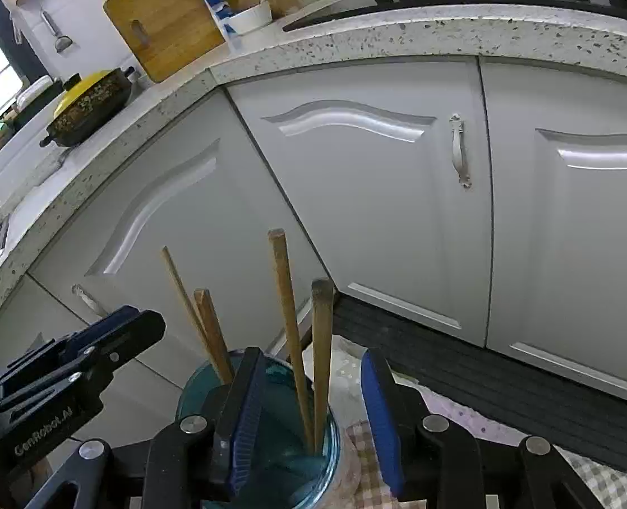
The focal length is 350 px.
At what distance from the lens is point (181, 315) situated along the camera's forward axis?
638 millimetres

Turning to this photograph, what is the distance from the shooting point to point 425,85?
13.93 inches

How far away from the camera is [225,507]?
0.605ft

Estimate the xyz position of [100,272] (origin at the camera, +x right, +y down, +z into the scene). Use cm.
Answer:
(-35.0, 2.5, 49.0)

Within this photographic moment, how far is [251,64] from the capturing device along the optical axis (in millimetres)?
455

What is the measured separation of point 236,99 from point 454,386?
2.529ft

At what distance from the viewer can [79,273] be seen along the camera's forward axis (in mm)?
461

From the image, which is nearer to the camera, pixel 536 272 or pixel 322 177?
pixel 536 272

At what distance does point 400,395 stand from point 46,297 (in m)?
0.556

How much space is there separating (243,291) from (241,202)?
0.656 ft

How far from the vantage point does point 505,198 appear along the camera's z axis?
40.5 cm

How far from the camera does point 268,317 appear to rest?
0.834 meters

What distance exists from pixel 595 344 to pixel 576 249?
0.245m

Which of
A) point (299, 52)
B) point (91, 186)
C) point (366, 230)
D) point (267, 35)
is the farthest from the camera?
point (366, 230)

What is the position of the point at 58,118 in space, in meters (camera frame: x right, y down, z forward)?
(-0.600, -0.332, 0.606)

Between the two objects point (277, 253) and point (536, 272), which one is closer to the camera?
point (277, 253)

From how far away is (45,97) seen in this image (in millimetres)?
712

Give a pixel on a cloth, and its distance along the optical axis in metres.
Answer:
[377, 507], 0.240 metres
